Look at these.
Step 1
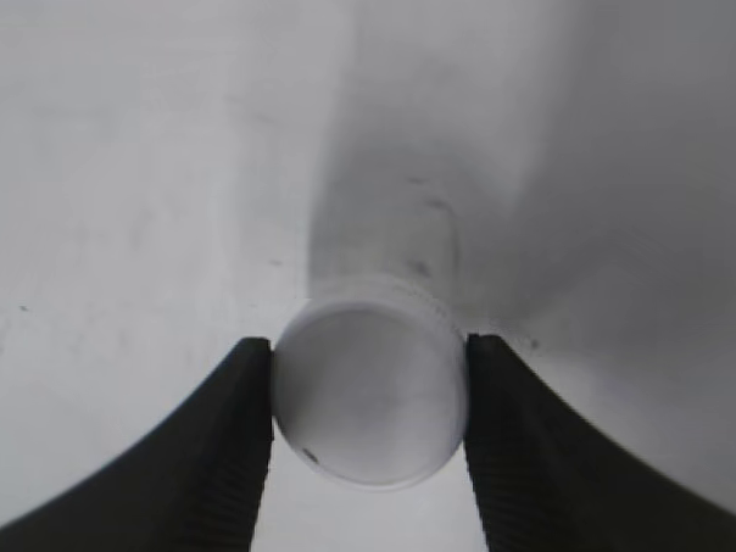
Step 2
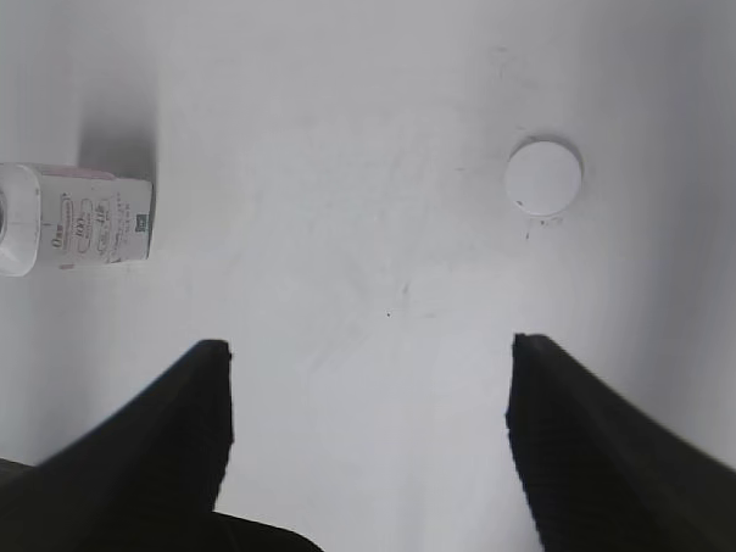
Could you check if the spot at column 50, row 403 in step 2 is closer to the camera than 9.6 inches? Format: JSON {"value": false}
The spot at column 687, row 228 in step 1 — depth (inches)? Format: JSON {"value_in": 4.3}
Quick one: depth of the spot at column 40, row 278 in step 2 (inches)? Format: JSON {"value_in": 17.0}
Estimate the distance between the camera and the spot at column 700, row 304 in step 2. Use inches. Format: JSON {"value_in": 11.9}
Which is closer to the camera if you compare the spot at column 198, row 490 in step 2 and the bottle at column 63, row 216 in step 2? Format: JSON {"value": "spot at column 198, row 490 in step 2"}
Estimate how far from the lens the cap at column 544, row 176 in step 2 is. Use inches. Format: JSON {"value_in": 12.4}
